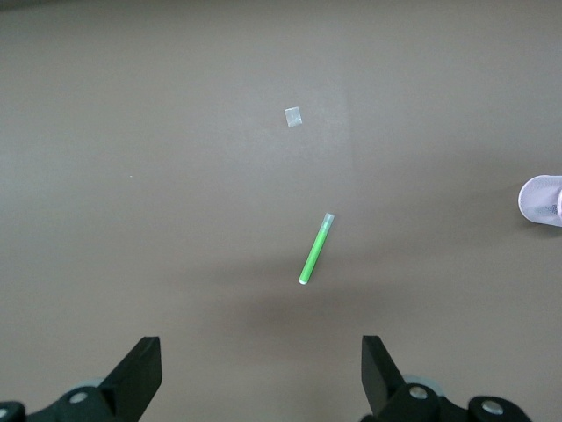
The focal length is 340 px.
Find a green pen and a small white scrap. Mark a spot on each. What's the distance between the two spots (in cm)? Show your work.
Green pen: pixel (320, 237), depth ≈ 58.5 cm
Small white scrap: pixel (291, 113), depth ≈ 57.6 cm
Difference across the image ≈ 21.6 cm
Depth difference = 58.5 − 57.6 = 0.9 cm
Total distance = √(difference across the image² + depth difference²) = √(21.6² + 0.9²) = 21.6 cm
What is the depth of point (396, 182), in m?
0.580
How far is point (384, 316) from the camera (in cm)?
60.4
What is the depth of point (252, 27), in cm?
56.4
